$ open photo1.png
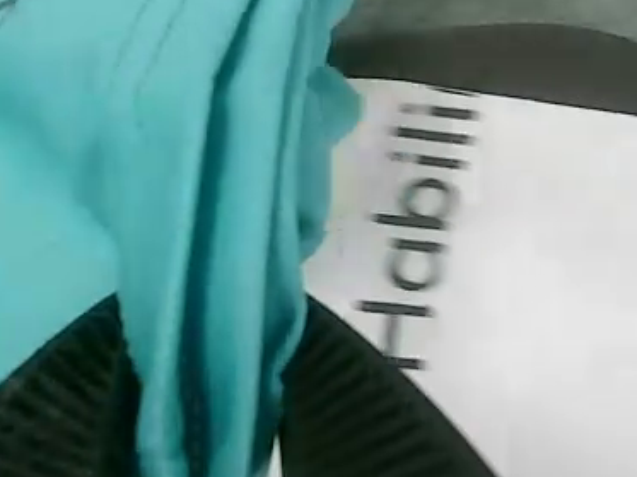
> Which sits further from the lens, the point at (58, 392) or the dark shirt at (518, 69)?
dark shirt at (518, 69)
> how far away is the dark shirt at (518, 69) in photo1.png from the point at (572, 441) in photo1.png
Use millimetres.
116
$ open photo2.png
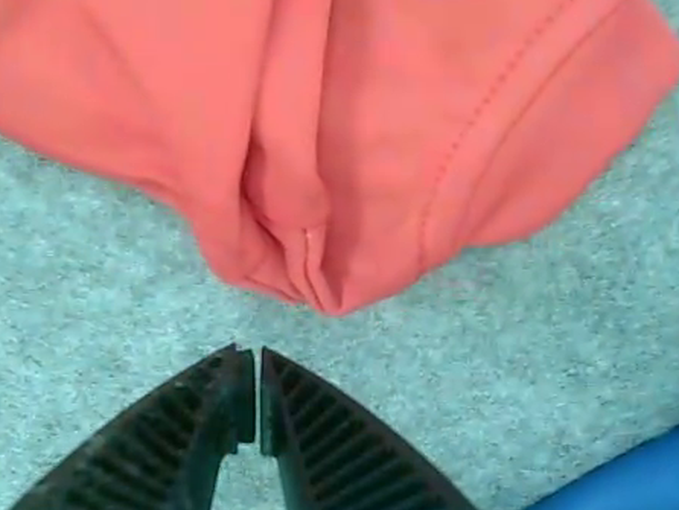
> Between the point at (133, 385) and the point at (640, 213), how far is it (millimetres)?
140
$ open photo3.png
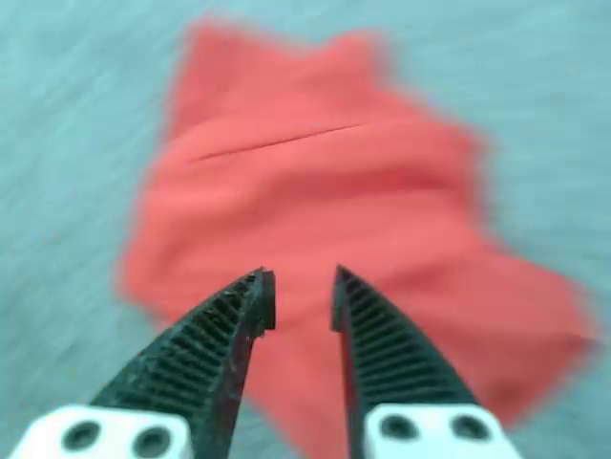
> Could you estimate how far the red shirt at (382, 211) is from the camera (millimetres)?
234
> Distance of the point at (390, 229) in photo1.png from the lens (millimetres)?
230
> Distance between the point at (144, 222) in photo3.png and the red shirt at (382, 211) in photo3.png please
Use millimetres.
126
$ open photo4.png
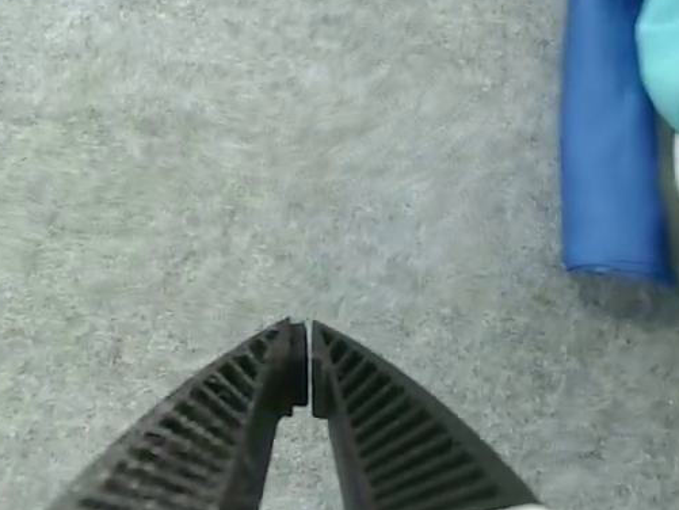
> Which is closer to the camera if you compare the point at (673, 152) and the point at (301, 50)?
point at (673, 152)
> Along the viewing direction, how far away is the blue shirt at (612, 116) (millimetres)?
219
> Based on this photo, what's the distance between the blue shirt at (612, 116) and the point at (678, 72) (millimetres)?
44
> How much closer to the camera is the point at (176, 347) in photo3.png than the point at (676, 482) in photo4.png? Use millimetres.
116
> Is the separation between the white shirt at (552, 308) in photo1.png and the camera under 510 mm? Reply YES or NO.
YES
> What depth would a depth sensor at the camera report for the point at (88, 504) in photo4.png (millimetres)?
83
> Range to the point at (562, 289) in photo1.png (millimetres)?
247
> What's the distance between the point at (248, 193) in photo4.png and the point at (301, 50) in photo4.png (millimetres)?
64
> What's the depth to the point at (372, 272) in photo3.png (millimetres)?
236
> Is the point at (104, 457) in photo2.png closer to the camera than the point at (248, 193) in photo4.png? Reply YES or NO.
YES
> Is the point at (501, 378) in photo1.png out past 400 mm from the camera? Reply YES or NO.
NO
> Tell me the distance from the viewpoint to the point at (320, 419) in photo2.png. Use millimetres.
111
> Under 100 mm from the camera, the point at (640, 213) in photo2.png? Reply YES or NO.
NO
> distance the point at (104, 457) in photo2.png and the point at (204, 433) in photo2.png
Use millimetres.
16
